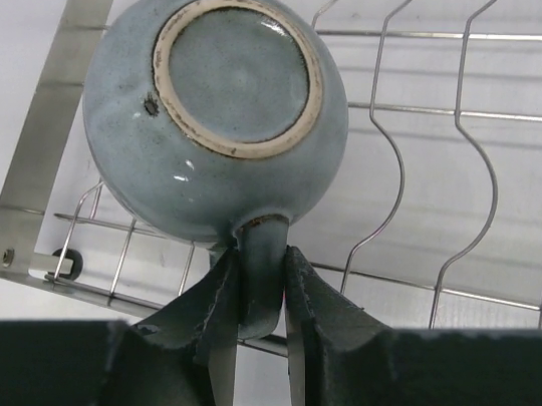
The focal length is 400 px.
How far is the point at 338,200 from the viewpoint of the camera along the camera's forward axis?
22.8 centimetres

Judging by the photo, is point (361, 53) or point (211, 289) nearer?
point (211, 289)

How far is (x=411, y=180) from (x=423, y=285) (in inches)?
2.27

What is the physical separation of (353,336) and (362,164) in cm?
17.2

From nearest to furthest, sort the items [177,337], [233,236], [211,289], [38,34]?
1. [177,337]
2. [211,289]
3. [233,236]
4. [38,34]

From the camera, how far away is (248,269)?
126 millimetres

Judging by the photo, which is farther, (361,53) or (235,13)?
(361,53)

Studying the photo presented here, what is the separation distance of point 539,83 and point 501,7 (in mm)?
54

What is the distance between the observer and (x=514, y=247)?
0.200 meters

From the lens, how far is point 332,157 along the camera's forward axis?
0.128 m

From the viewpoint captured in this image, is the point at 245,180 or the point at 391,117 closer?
the point at 245,180

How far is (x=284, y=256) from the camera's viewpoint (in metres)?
0.132

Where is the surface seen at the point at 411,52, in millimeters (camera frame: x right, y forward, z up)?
(85, 241, 92)

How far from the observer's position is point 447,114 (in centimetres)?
22.6

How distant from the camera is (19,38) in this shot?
336mm

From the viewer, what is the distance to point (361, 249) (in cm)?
21.8

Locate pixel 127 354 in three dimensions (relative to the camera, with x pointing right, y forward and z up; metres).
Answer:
(-0.013, 0.036, -0.014)

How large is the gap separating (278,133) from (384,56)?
0.531 feet

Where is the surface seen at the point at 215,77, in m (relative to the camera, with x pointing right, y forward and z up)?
(-0.016, 0.115, 0.037)

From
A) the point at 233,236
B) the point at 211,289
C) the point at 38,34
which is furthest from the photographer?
the point at 38,34

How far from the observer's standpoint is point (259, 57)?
4.65 inches

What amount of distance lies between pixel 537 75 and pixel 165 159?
21.6cm

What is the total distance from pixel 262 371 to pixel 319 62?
6.51 inches
